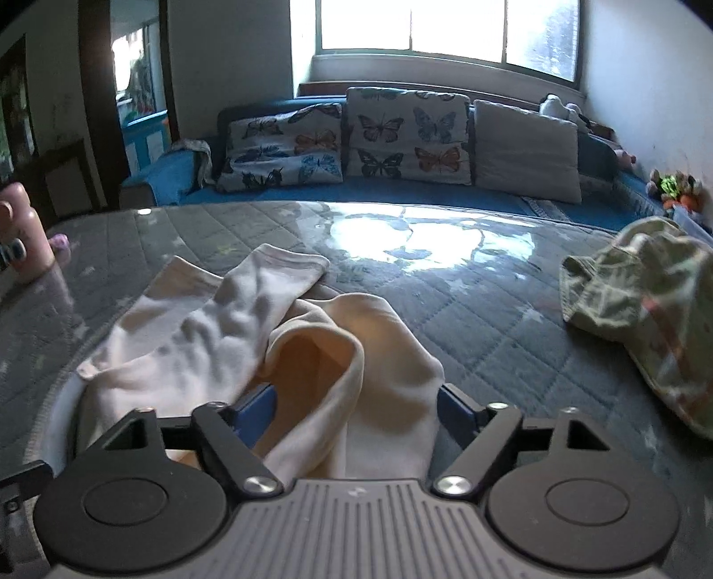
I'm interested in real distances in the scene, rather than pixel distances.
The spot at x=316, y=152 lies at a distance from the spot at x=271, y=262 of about 54.3 in.
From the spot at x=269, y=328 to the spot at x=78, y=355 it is 7.9 in.
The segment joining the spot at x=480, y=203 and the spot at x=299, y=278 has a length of 49.9 in.
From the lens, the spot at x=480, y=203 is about 52.3 in away.
